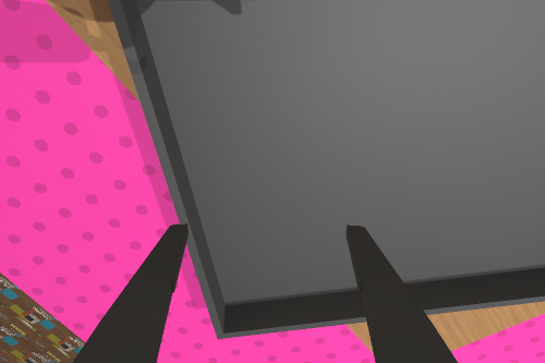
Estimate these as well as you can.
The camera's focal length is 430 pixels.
| the tray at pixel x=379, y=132 vs the spot at pixel x=525, y=101 nearest fingers | tray |
| range to the spot at pixel x=267, y=158 from gripper tips (metres) | 0.158 |
